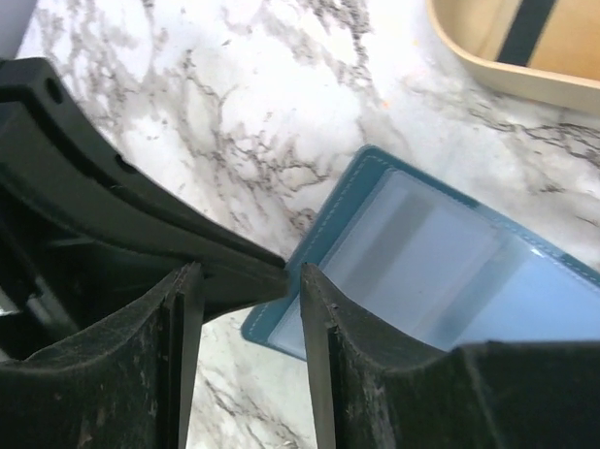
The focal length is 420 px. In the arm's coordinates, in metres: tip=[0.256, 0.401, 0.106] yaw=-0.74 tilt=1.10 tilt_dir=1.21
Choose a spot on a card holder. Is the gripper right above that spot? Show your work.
Card holder: pixel (492, 286)
Where the gripper would land: (276, 271)
Offset right in the image ≈ 0.063 m
Offset up in the image ≈ -0.009 m
Image right, in the arm's axes = (cos(yaw), sin(yaw)) = (cos(-0.74), sin(-0.74)) = (0.738, -0.674)
Image up, in the arm's axes = (-sin(yaw), cos(yaw)) = (0.674, 0.738)
Move = offset right × image right + offset up × image up = 0.063 × (0.738, -0.674) + (-0.009) × (0.674, 0.738) = (0.040, -0.049) m
Goal = tip + move = (0.256, 0.401) + (0.040, -0.049) = (0.296, 0.352) m
Length of the move = √(0.040² + (-0.049)²) = 0.063 m
Lined up (within 0.02 m)? 0.063 ≥ 0.02, so no
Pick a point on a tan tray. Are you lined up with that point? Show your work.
Tan tray: pixel (472, 8)
Where the gripper would land: (276, 271)
Offset right in the image ≈ 0.065 m
Offset up in the image ≈ 0.111 m
Image right, in the arm's axes = (cos(yaw), sin(yaw)) = (cos(-0.74), sin(-0.74)) = (0.738, -0.674)
Image up, in the arm's axes = (-sin(yaw), cos(yaw)) = (0.674, 0.738)
Move = offset right × image right + offset up × image up = 0.065 × (0.738, -0.674) + 0.111 × (0.674, 0.738) = (0.123, 0.038) m
Goal = tip + move = (0.256, 0.401) + (0.123, 0.038) = (0.379, 0.439) m
Length of the move = √(0.123² + 0.038²) = 0.129 m
Lined up (within 0.02 m)? 0.129 ≥ 0.02, so no
